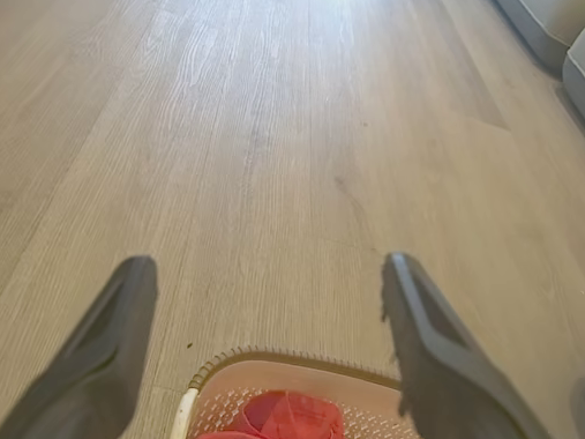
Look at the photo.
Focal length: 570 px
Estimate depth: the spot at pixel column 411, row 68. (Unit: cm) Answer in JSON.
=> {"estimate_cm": 153.8}
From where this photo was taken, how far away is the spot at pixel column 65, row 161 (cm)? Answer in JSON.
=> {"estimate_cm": 81.8}
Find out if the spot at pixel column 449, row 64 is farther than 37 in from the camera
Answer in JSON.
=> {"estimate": true}
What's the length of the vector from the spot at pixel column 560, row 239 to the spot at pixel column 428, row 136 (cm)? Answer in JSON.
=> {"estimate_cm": 35.0}
